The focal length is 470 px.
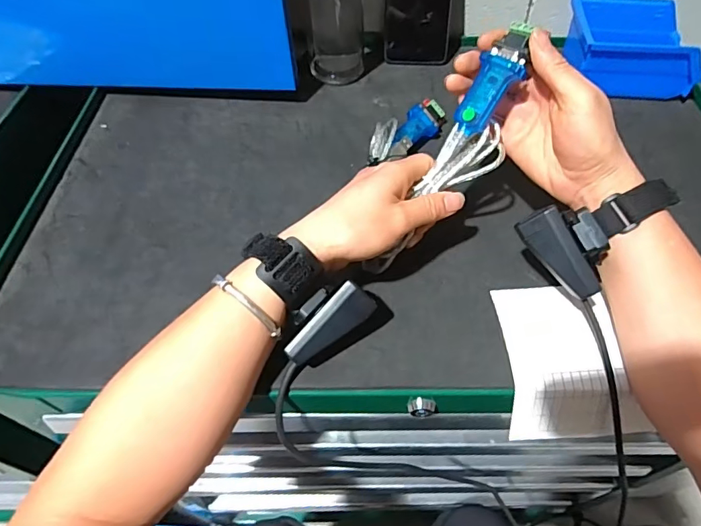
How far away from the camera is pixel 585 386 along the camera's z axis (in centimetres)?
33.7

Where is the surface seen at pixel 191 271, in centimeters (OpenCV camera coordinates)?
(-13.3, 0.6, 41.3)

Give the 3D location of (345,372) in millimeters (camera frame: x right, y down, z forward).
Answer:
(-2, 81, 352)

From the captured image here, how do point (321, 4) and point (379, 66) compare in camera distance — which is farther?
point (379, 66)

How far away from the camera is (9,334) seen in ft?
1.237

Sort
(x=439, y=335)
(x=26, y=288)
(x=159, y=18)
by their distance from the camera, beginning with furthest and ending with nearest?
(x=159, y=18) > (x=26, y=288) > (x=439, y=335)

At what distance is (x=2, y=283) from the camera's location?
406mm

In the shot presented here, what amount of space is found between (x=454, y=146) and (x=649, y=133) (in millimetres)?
291

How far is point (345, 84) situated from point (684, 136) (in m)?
0.383

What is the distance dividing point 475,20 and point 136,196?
454mm

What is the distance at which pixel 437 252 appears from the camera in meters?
0.414

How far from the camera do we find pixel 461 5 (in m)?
0.582

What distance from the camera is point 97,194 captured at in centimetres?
46.4

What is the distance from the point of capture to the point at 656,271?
306 millimetres

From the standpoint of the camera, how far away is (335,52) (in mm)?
545

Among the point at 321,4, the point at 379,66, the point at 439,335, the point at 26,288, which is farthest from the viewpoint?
the point at 379,66

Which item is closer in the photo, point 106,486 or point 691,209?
point 106,486

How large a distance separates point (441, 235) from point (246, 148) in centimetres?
22.7

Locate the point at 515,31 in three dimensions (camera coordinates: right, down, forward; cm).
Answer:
(12.0, -16.8, 33.3)

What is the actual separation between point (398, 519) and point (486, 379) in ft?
2.279

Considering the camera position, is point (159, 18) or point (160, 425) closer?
point (160, 425)

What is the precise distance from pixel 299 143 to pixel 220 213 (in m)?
0.121

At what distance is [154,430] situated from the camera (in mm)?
289
